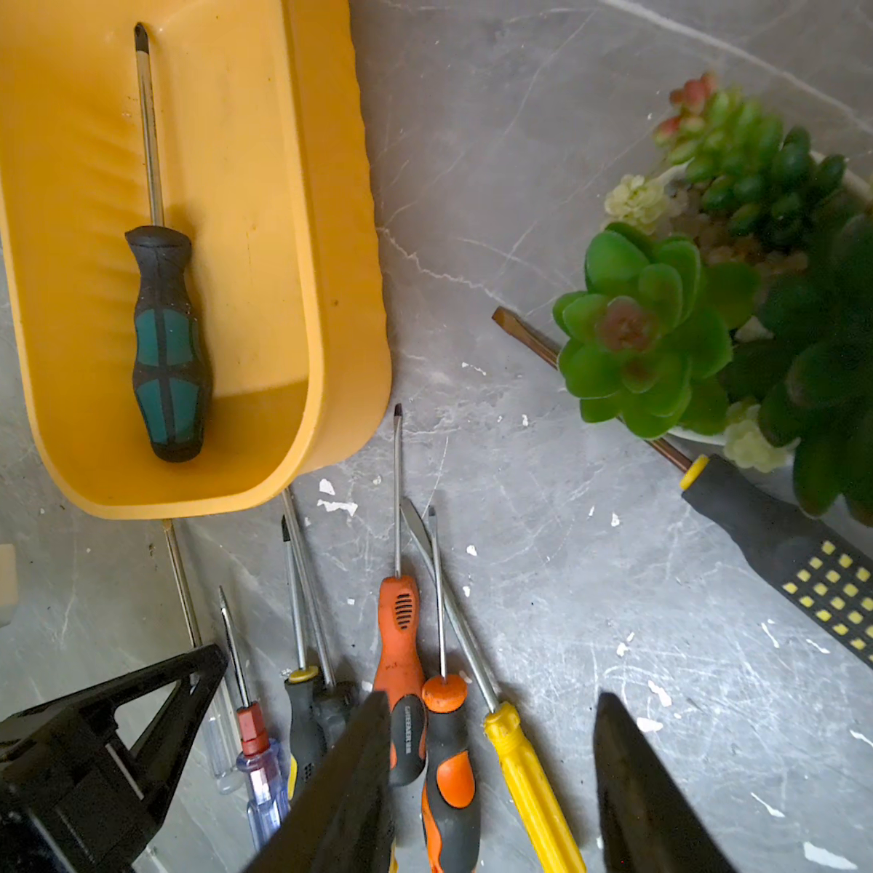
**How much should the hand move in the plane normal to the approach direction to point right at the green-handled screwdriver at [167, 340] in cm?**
left: 15.5 / up: 1.8

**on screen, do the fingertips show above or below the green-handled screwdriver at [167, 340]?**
below

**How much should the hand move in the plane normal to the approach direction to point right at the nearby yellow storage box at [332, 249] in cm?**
left: 5.3 / up: 6.5

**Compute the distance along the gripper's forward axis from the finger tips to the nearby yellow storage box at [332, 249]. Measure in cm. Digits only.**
12.7

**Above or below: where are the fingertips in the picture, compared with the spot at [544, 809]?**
above

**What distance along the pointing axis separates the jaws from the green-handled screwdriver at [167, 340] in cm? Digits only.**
17.5

